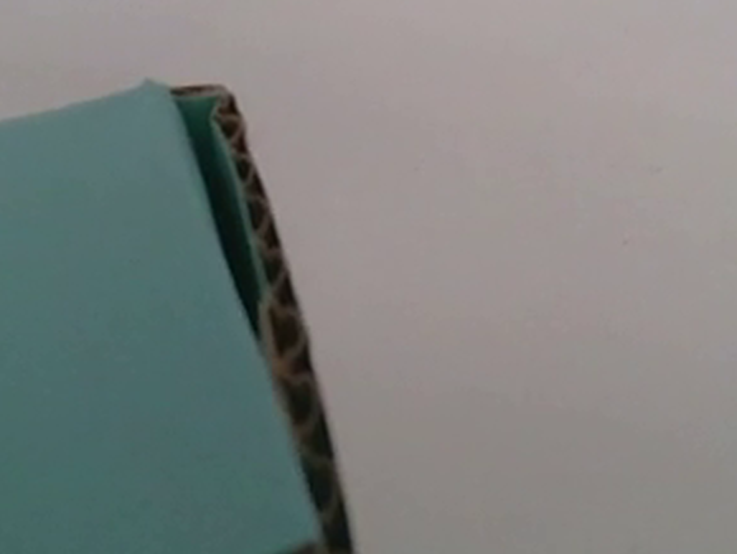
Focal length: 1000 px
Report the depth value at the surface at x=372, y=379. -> 9.9 inches
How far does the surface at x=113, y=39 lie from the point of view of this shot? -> 11.2 inches
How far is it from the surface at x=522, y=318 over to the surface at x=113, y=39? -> 5.6 inches
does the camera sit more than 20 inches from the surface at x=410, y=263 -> no
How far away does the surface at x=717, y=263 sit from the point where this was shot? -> 10.8 inches
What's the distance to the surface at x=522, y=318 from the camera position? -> 10.3 inches
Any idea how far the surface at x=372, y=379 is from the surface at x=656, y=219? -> 3.7 inches
